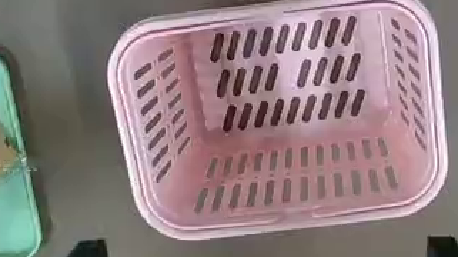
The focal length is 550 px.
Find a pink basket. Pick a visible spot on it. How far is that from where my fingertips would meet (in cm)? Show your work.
Where the fingertips would meet: at (272, 241), depth ≈ 15.6 cm
Pink basket: at (293, 113), depth ≈ 62.4 cm
Forward = object depth - fingertip depth = 62.4 - 15.6 = 46.8 cm
Right of the fingertips ≈ -0.2 cm
Down from the fingertips ≈ 1.9 cm
Distance = sqrt(forward^2 + right^2 + down^2) = sqrt(46.8^2 + (-0.2)^2 + 1.9^2) = 46.8 cm
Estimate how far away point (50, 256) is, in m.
0.673
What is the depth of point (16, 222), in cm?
66.1
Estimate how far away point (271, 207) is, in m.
0.508
